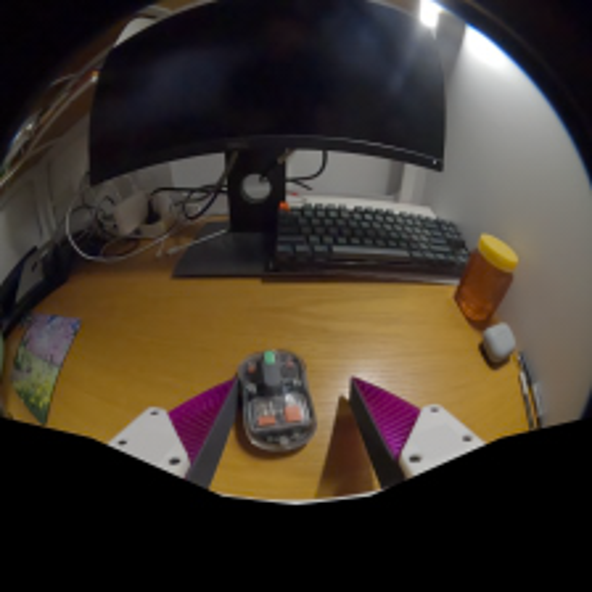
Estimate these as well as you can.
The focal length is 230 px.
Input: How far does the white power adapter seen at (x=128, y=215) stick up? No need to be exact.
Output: approximately 10 centimeters
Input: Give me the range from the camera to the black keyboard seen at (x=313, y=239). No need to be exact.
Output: approximately 31 centimeters
